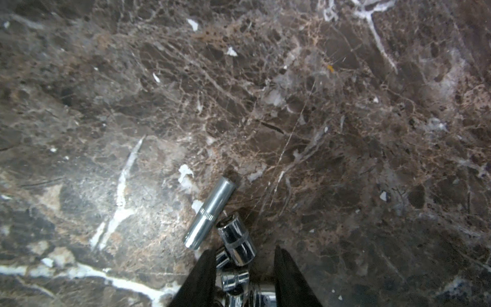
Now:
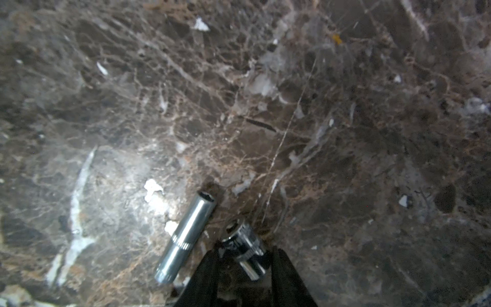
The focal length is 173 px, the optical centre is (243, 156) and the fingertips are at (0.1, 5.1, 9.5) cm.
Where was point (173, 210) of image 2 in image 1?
[199, 191]
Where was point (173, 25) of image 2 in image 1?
[211, 50]
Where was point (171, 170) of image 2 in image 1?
[201, 158]
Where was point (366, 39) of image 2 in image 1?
[352, 69]
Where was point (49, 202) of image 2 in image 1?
[102, 177]
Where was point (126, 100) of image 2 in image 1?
[171, 102]
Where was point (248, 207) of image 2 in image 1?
[260, 193]
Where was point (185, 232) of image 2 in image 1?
[211, 205]
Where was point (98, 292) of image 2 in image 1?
[131, 258]
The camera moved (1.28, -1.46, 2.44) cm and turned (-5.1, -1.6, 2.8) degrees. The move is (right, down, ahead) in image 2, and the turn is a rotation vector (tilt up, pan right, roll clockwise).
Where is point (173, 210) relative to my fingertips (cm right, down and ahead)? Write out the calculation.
Same point in image 1: (199, 191)
Lens distortion: small
Without the rotation = (199, 191) rotated by (5.1, 1.6, -2.8) degrees = (206, 177)
Shift in x = 206 - 173 = 33 px
Pixels from centre = 206 - 243 = -37 px
Depth = (focal length * move right - pixels from centre * move ahead) / shift = (173 * 1.28 - (-37) * 2.44) / 33 = (221.44 - (-90.28)) / 33 = 311.72 / 33 = 9.4 cm
Right of the camera: about -3.8 cm
Down from the camera: about 2.7 cm
Offset = (right, down, depth) - fingertips = (-3.8, 2.7, 9.4) - (0.1, 5.1, 9.5) = (-3.9, -2.4, -0.1) cm
Is that point where the fingertips would close? no
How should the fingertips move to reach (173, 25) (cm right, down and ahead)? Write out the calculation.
Same point in image 1: (211, 50)
Lens distortion: small
Without the rotation = (211, 50) rotated by (5.1, 1.6, -2.8) degrees = (208, 30)
Shift in x = 208 - 173 = 35 px
Pixels from centre = 208 - 243 = -35 px
Depth = (focal length * move right - pixels from centre * move ahead) / shift = (173 * 1.28 - (-35) * 2.44) / 35 = (221.44 - (-85.4)) / 35 = 306.84 / 35 = 8.8 cm
Right of the camera: about -3.5 cm
Down from the camera: about -6.2 cm
Offset = (right, down, depth) - fingertips = (-3.5, -6.2, 8.8) - (0.1, 5.1, 9.5) = (-3.6, -11.3, -0.7) cm
Is that point where the fingertips would close? no
